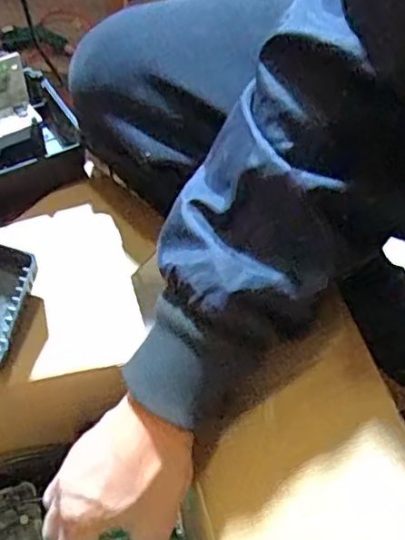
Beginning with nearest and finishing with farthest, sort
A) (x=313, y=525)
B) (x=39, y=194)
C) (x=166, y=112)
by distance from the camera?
(x=313, y=525) < (x=166, y=112) < (x=39, y=194)

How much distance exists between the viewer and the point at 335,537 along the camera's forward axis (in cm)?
35.3

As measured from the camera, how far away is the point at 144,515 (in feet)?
1.228

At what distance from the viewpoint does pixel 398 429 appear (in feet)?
1.198

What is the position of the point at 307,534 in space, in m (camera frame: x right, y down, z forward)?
(0.063, 0.159, 0.359)

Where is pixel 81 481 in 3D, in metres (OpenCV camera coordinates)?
(-0.079, 0.137, 0.378)

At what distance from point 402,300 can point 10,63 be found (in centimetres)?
43.6

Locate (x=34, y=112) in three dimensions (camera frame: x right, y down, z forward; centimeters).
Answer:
(-15.7, -14.5, 57.6)

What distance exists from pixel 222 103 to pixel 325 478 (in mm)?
273

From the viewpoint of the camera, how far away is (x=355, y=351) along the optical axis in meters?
0.392

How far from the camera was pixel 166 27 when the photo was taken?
0.485 m

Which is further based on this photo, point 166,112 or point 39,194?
point 39,194

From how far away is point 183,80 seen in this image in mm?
464

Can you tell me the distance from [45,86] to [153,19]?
0.141 metres

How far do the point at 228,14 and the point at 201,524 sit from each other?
37.1 cm

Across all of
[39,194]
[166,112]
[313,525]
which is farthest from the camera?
[39,194]

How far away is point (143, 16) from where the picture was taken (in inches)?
19.75

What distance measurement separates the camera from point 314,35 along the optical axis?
323 millimetres

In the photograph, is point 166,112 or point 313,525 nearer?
point 313,525

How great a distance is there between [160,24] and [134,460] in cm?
33.0

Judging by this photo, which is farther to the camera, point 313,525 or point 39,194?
point 39,194

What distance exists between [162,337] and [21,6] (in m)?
1.162

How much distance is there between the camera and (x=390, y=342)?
0.647 m
